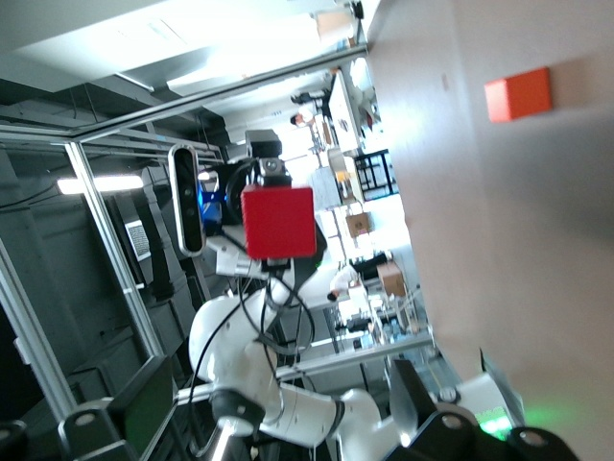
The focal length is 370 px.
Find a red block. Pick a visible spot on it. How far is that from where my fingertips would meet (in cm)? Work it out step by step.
Where the fingertips would meet: pixel (284, 367), depth ≈ 16.4 cm
Red block: pixel (521, 95), depth ≈ 42.1 cm
Forward = object depth - fingertip depth = 42.1 - 16.4 = 25.7 cm
Right of the fingertips ≈ 25.4 cm
Down from the fingertips ≈ -21.6 cm
Straight-line distance = √(forward² + right² + down²) = √(25.7² + 25.4² + (-21.6)²) = 42.1 cm
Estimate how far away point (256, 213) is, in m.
0.22
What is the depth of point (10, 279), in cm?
99.1
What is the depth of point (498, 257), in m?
0.67
